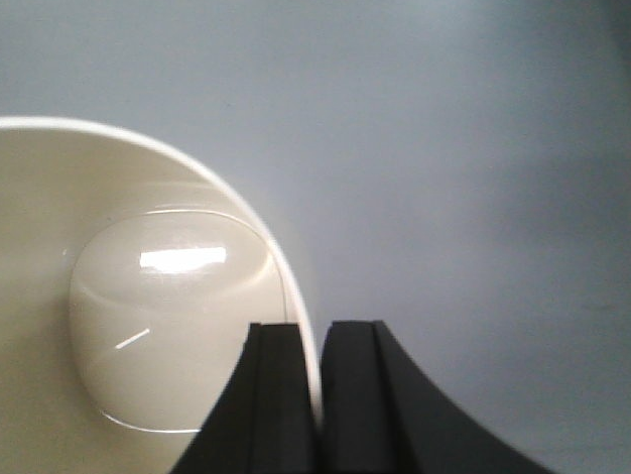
By my estimate, pixel (408, 384) is 3.5 inches from the camera.
The distance from the camera to pixel (164, 315) minus the distance to pixel (237, 397) comes out to 3.8 inches.
The camera's distance to pixel (18, 369) comes out to 6.5 inches.
The depth of pixel (207, 432) is 3.1 inches.
The distance from the camera to pixel (374, 438) is 3.2 inches.
The distance from the camera to pixel (88, 312) is 7.2 inches.
